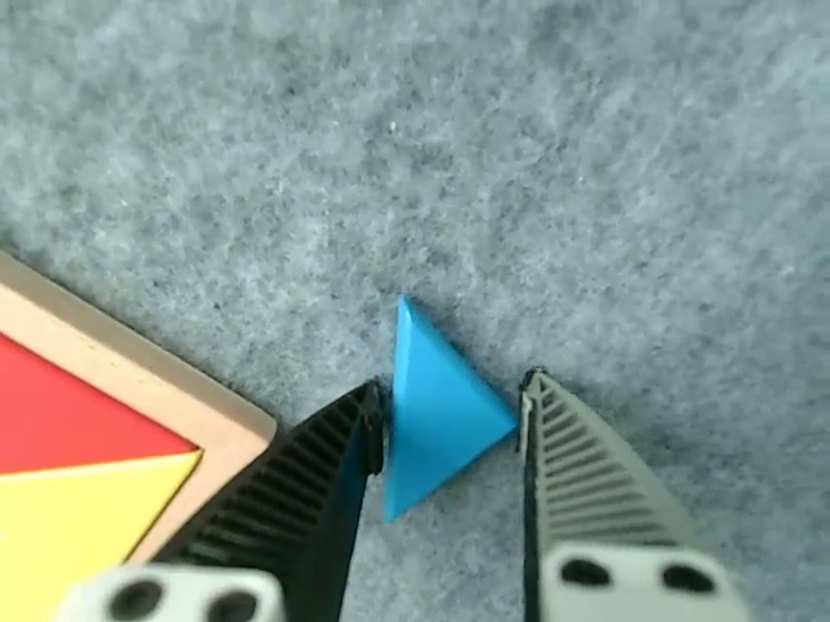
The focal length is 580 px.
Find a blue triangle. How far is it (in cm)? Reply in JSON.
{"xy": [435, 421], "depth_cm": 11.7}
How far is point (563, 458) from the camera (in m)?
0.097
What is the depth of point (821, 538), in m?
0.132
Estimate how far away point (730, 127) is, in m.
0.100
